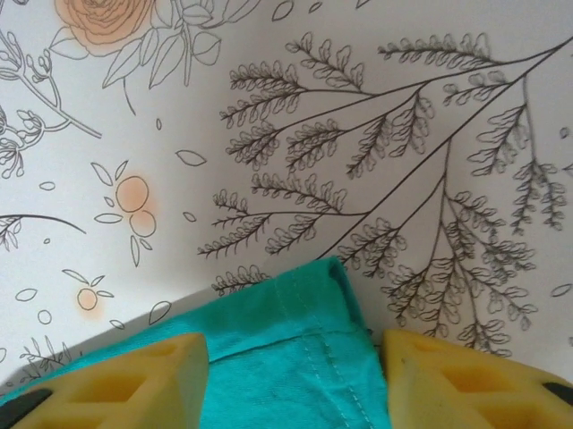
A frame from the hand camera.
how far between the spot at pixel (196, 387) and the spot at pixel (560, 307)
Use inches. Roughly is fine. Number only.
3
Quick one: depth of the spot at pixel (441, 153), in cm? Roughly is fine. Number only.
8
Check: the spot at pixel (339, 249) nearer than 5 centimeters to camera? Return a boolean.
False
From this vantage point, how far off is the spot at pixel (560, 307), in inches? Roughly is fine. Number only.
3
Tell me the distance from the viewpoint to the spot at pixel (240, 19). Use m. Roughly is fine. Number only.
0.09
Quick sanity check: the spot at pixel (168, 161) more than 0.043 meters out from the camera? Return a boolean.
True
